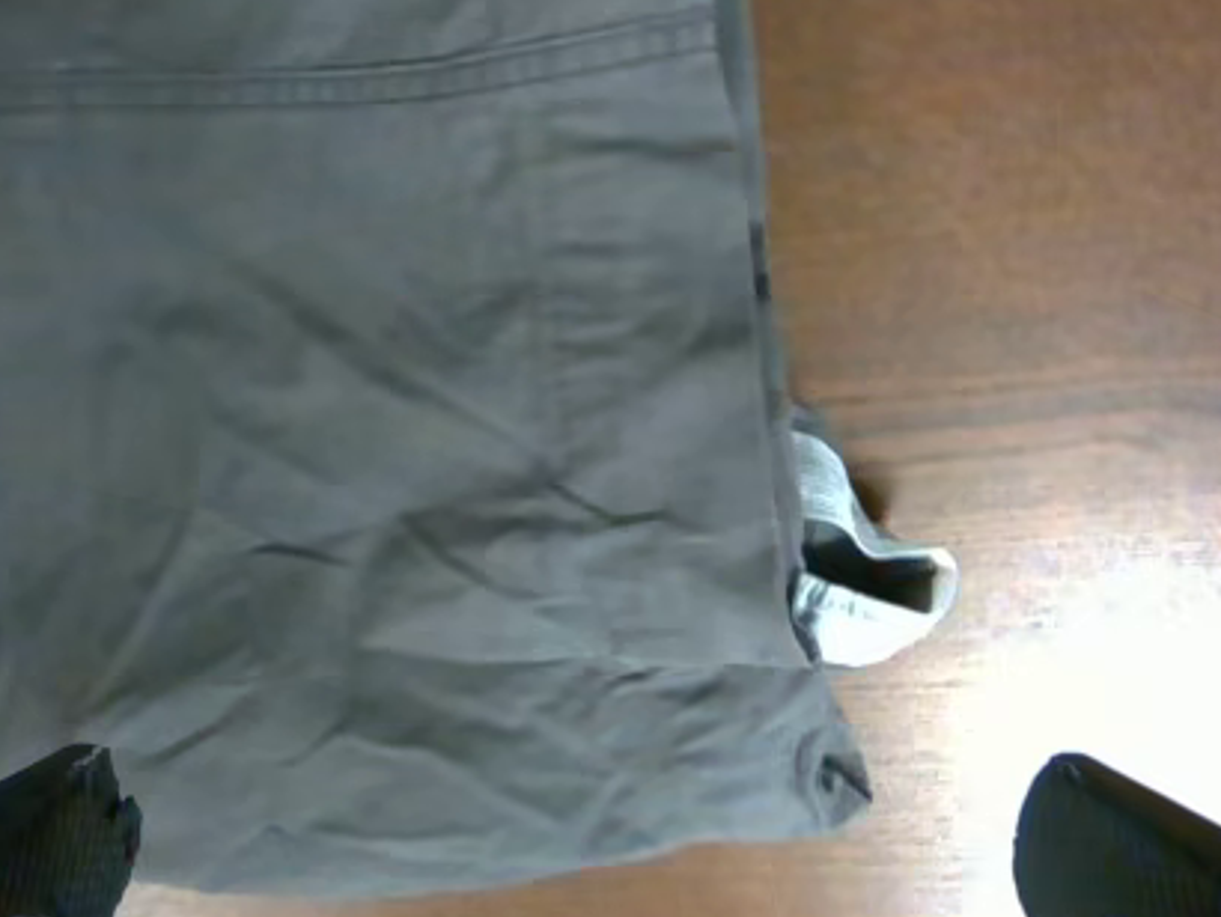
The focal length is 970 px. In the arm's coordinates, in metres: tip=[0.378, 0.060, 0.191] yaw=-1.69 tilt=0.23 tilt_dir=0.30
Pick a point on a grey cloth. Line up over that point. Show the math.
Grey cloth: pixel (206, 388)
Where the gripper would land: (639, 417)
Error right in the image ≈ -0.136 m
Error up in the image ≈ 0.006 m
Image right, in the arm's axes = (cos(yaw), sin(yaw)) = (cos(-1.69), sin(-1.69)) = (-0.119, -0.993)
Image up, in the arm's axes = (-sin(yaw), cos(yaw)) = (0.993, -0.119)
Move = error right * image right + error up * image up = -0.136 * (-0.119, -0.993) + 0.006 * (0.993, -0.119) = (0.022, 0.134) m
Goal = tip + move = (0.378, 0.060) + (0.022, 0.134) = (0.400, 0.194) m
Length of the move = sqrt(0.022^2 + 0.134^2) = 0.136 m
Already lined up (within 0.02 m)? 0.136 >= 0.02, so no
